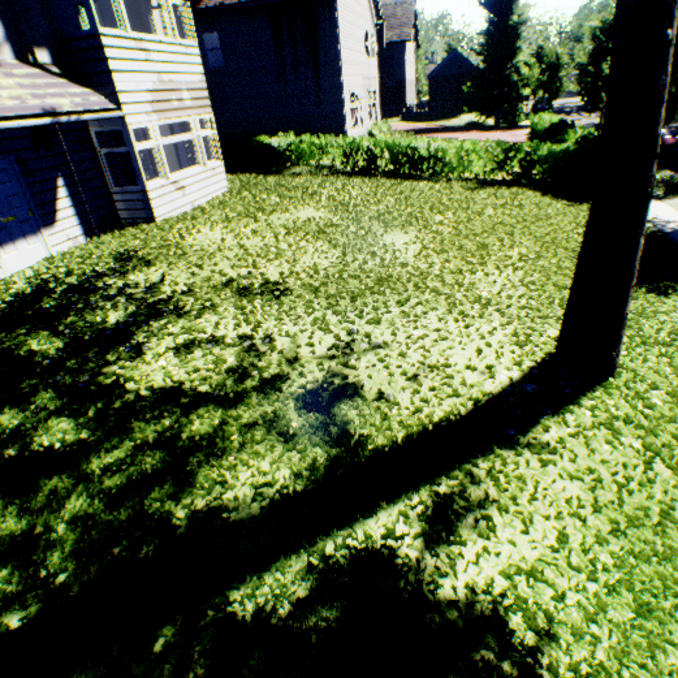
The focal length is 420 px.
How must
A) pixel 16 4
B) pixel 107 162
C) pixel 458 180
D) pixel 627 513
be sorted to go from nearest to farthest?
pixel 627 513 < pixel 16 4 < pixel 107 162 < pixel 458 180

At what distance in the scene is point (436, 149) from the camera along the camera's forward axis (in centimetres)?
1680

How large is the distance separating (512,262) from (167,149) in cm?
1259

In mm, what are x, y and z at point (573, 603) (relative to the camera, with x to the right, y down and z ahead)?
(1875, 2097, 3437)

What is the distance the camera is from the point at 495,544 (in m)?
3.82

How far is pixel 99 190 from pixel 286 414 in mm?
9457

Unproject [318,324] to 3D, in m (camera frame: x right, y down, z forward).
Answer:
(-0.34, -0.26, 6.97)

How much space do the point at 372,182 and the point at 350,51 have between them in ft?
32.1

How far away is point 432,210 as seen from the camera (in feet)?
42.4

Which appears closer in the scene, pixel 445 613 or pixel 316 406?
pixel 445 613

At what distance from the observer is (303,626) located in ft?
10.6

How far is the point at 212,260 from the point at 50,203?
4.07 meters

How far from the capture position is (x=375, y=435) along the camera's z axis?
4.80m

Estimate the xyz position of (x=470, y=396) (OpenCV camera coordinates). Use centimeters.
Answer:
(173, 74, 549)

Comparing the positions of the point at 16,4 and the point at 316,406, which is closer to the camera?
the point at 316,406

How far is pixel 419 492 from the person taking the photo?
420 cm

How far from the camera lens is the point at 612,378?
236 inches

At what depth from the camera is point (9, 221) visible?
8806mm

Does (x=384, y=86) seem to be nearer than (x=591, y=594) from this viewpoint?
No

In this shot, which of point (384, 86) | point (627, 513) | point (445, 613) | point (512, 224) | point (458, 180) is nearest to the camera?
point (445, 613)

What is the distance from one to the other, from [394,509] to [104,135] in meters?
11.7

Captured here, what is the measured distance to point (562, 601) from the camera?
3456 millimetres

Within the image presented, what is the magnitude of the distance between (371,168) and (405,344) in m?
13.4
